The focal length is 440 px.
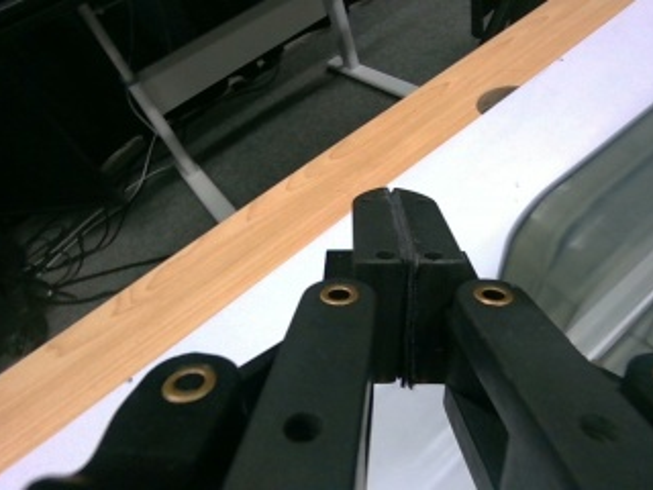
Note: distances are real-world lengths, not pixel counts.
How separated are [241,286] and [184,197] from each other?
1344 mm

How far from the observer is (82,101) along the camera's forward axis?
1476 mm

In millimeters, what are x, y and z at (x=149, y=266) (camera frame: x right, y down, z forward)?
(-534, 65, 1394)

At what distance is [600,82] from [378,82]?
142.4cm

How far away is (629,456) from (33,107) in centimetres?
151.2

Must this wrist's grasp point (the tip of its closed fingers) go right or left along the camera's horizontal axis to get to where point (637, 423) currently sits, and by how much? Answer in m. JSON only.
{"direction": "right", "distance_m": 0.017}

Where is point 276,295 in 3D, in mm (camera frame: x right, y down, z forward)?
(-31, 31, 280)

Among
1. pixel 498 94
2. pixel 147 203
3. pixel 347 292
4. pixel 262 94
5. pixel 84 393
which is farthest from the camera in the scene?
pixel 262 94

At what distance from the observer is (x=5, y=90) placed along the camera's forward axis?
1.23 metres

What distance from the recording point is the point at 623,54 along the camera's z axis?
337 mm

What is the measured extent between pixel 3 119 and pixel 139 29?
0.50m

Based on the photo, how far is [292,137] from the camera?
1642 mm

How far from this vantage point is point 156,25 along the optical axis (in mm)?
1534

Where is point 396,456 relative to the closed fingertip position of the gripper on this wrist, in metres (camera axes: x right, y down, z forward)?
(0.013, 0.093, 0.087)

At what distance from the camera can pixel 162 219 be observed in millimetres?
1530

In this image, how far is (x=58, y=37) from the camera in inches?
51.50

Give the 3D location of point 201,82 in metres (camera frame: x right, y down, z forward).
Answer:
(-0.420, -0.548, 1.528)

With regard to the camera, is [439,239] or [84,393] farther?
[84,393]

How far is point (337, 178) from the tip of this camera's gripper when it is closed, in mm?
264

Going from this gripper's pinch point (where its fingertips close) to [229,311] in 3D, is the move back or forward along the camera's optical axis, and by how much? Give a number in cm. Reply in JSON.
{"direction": "forward", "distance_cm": 17.3}

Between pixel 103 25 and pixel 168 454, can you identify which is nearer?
pixel 168 454

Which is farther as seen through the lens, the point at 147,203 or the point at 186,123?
the point at 186,123

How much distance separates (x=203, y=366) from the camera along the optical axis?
2.55 inches

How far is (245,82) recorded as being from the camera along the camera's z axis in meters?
2.02

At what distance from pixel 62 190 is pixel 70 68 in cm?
37.4

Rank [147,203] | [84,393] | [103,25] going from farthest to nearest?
[147,203], [103,25], [84,393]

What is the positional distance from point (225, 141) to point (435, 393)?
5.471ft
